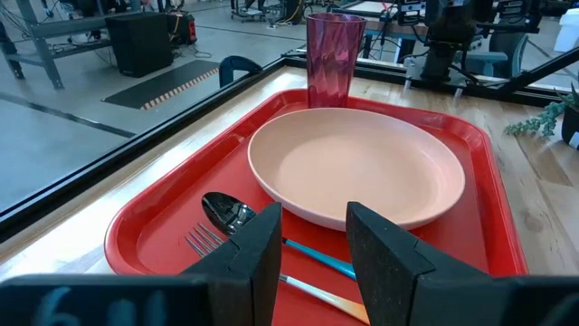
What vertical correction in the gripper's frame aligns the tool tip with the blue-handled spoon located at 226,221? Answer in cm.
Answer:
The gripper should go 8.2 cm down.
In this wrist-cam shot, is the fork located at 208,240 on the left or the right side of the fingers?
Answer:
Left.
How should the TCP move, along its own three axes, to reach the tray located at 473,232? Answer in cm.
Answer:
The fingertips will meet the tray located at 473,232 after a gripper-frame move of 17.6 cm to the right, 11.1 cm down and 16.1 cm forward.
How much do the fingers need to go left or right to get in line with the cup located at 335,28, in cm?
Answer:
Roughly 4.9 cm to the right.
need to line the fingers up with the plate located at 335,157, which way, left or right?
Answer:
Right for the plate located at 335,157.
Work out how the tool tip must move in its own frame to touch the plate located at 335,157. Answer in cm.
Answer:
The gripper should go 4.8 cm to the right, 6.9 cm down and 28.0 cm forward.
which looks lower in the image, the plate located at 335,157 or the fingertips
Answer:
In the image, the fingertips appear lower than the plate located at 335,157.
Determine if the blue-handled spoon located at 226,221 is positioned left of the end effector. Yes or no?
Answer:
yes
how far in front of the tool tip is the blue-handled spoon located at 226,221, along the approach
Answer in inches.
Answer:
Estimated 5.2 in.
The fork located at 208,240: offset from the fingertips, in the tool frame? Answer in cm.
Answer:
In the end effector's own frame, reaching the fork located at 208,240 takes a move of 8.9 cm to the left, 10.6 cm down and 13.9 cm forward.
